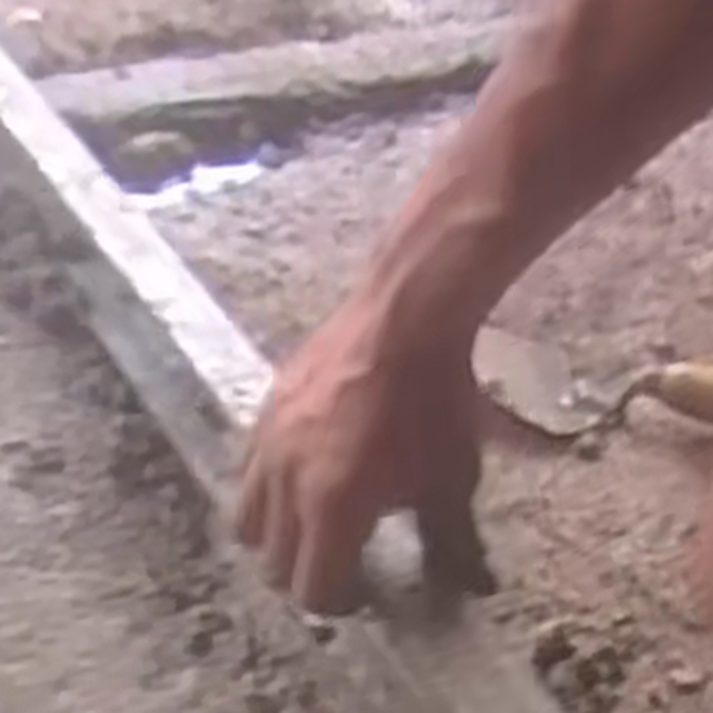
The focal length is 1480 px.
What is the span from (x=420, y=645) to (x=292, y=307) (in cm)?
42.5

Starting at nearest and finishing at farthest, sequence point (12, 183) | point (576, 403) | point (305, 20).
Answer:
1. point (576, 403)
2. point (12, 183)
3. point (305, 20)

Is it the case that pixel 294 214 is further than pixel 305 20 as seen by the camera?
No

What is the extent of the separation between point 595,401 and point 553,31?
1.352ft

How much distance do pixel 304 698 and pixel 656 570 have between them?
220 mm

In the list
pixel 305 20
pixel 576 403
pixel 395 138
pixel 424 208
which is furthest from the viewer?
pixel 305 20

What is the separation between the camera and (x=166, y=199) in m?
1.115

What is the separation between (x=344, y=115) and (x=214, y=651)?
1.795ft

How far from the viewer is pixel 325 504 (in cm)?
57.9

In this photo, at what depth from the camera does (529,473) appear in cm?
85.8

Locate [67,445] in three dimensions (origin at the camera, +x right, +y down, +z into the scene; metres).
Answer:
(-0.164, 0.050, 0.854)

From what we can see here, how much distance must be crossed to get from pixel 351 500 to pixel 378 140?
2.019ft

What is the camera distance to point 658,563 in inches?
32.00

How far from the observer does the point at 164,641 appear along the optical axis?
75.4 centimetres

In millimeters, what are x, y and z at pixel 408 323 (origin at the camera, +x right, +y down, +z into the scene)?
(20, -13, 566)

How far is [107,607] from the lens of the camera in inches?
30.42

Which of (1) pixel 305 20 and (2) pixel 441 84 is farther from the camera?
(1) pixel 305 20

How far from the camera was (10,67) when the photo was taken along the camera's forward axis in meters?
1.183

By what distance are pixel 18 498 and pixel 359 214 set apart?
0.355m

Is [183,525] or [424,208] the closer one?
[424,208]

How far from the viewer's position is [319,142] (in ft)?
3.804

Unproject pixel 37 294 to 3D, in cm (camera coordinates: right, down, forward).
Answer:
(-20.2, -4.0, 94.6)

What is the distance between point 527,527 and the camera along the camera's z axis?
830 millimetres
